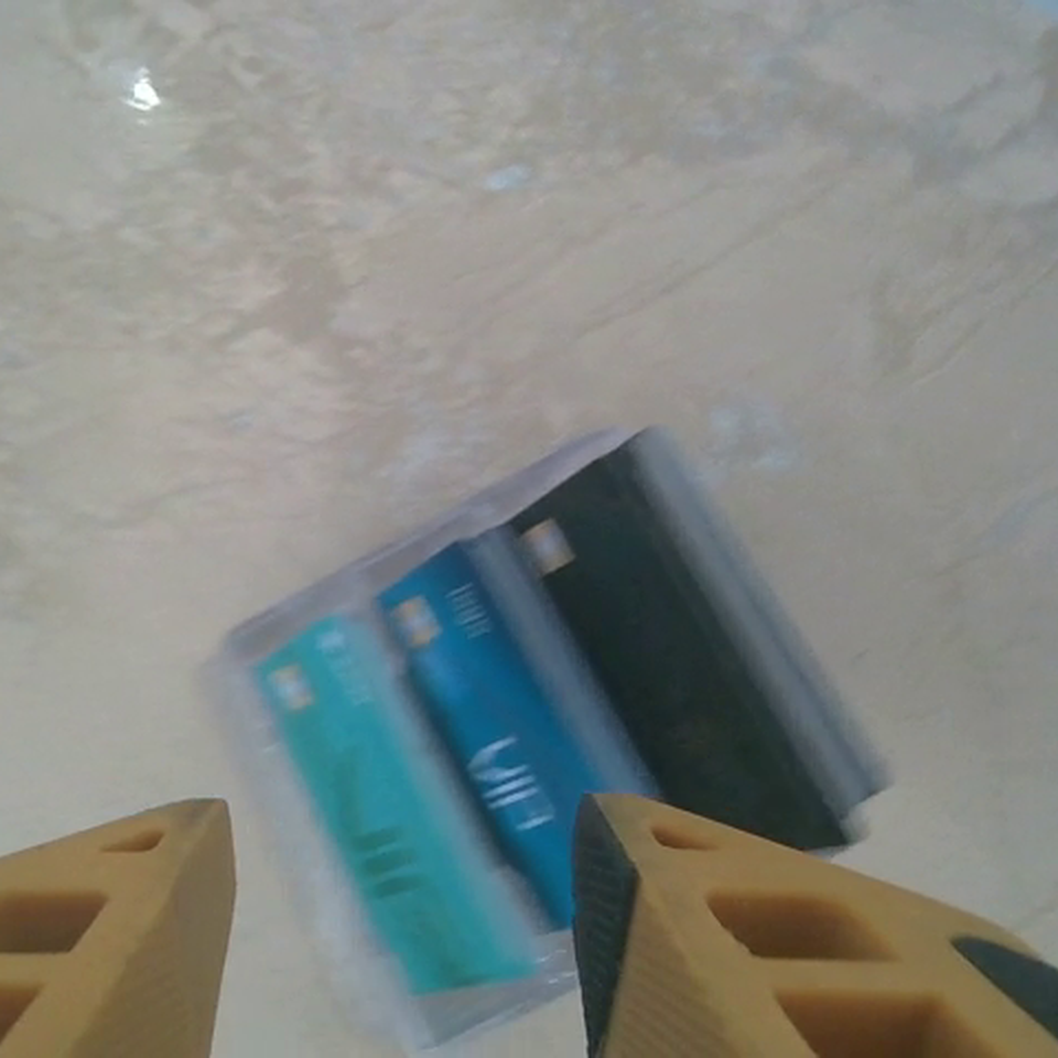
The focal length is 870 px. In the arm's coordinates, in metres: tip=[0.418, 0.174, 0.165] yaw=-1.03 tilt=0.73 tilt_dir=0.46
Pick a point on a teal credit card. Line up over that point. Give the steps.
Teal credit card: pixel (419, 871)
Where the gripper would land: (381, 793)
Gap right in the picture: about 0.009 m
Gap up in the picture: about -0.017 m
Picture right, in the arm's axes = (cos(yaw), sin(yaw)) = (cos(-1.03), sin(-1.03)) = (0.515, -0.857)
Picture up, in the arm's axes = (-sin(yaw), cos(yaw)) = (0.857, 0.515)
Move = gap right * picture right + gap up * picture up = 0.009 * (0.515, -0.857) + (-0.017) * (0.857, 0.515) = (-0.010, -0.016) m
Goal = tip + move = (0.418, 0.174) + (-0.010, -0.016) = (0.408, 0.158) m
Length of the move = sqrt((-0.010)^2 + (-0.016)^2) = 0.019 m
Already lined up (within 0.02 m)? 0.019 < 0.02, so yes
